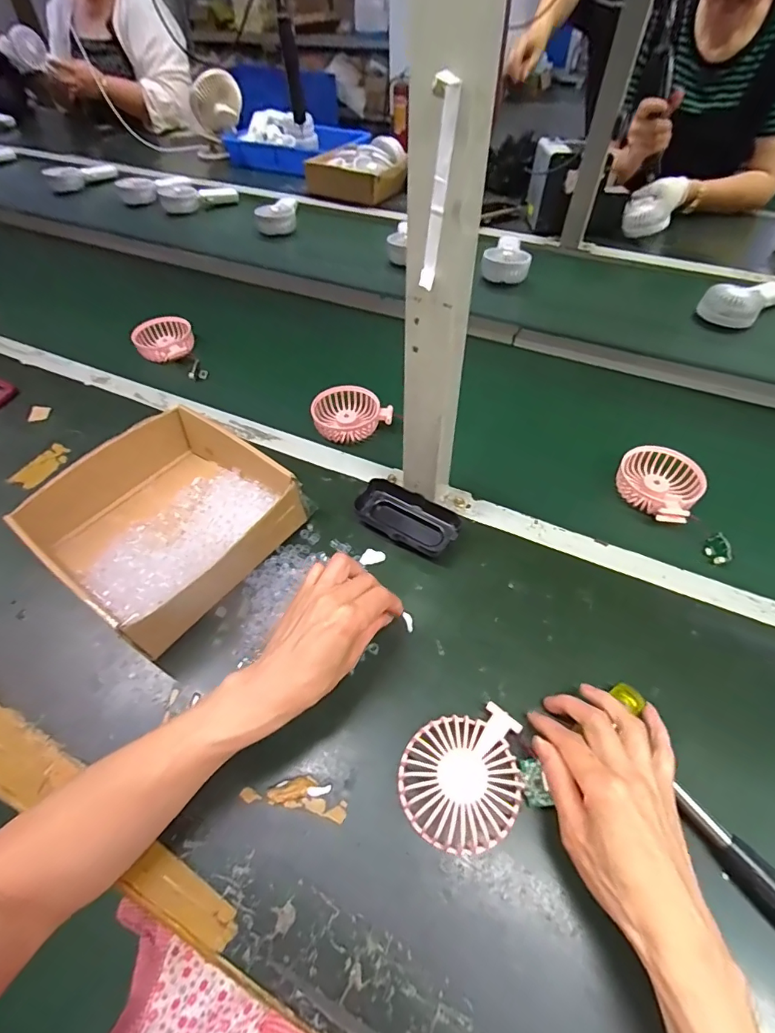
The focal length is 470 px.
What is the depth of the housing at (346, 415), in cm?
63.6
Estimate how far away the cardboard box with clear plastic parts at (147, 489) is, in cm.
47.8
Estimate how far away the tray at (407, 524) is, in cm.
49.4
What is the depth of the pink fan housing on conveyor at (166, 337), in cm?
75.8
